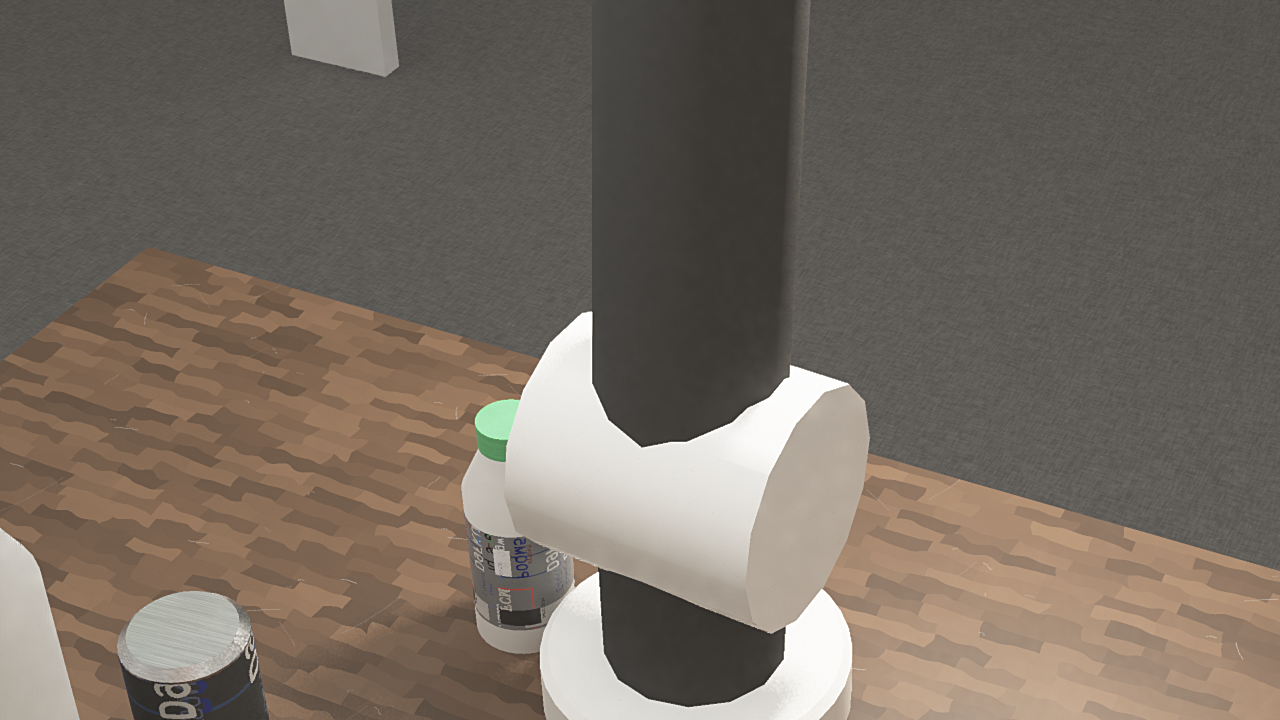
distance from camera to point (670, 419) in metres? The camera is separated from point (670, 419) by 0.88 metres.
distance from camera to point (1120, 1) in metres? The camera is separated from point (1120, 1) by 3.35 metres.
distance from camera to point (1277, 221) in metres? The camera is separated from point (1277, 221) by 2.83 metres.
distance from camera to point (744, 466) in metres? The camera is separated from point (744, 466) by 0.87 metres.
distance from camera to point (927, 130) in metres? The camera is separated from point (927, 130) by 3.06 metres.
